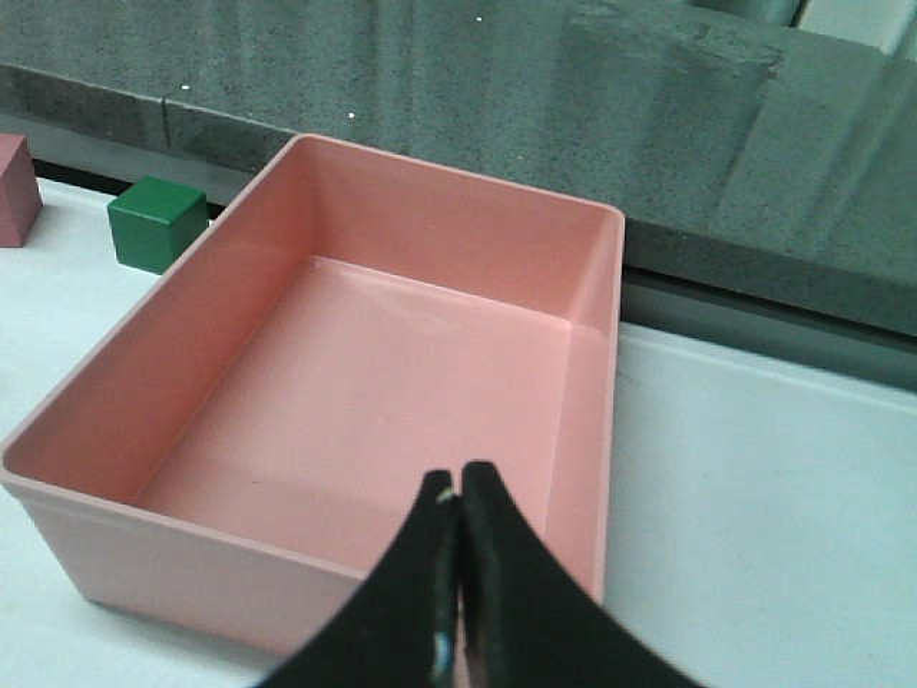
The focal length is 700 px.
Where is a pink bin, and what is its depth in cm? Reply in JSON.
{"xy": [389, 389], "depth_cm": 46.6}
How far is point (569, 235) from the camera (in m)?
0.51
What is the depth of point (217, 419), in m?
0.42
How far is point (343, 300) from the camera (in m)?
0.53
